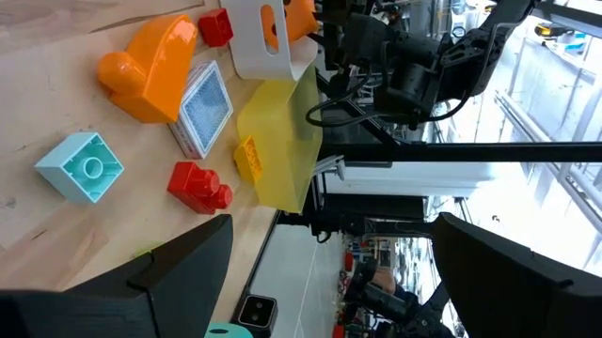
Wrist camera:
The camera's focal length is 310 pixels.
Please say distance from gripper finger tip until the light blue block seen at <80, 165>.

approx. 16.0 centimeters

